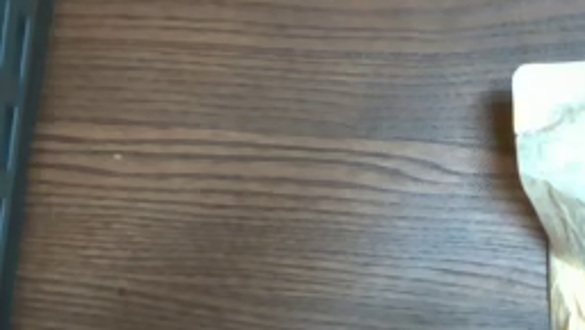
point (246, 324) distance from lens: 33 centimeters.
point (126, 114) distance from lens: 34 centimeters.
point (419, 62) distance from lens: 33 centimeters.
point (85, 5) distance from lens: 35 centimeters.
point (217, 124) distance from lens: 34 centimeters.
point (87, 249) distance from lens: 34 centimeters.
